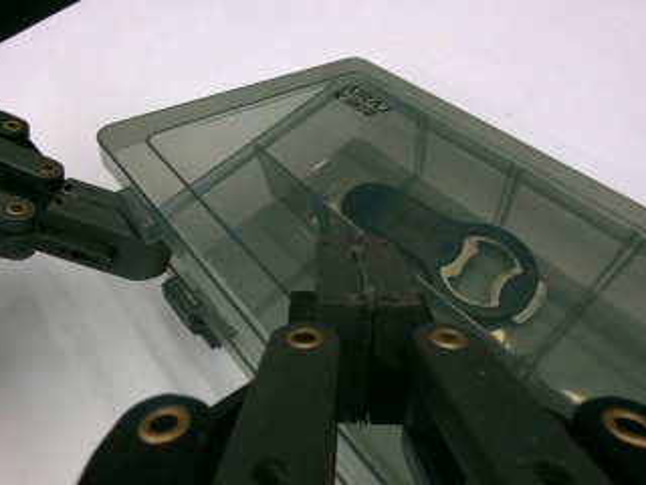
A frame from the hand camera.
how much farther is the point at (580,43) compared to the point at (108,259)
(in cm) Say it as you would aloud.

Twelve centimetres

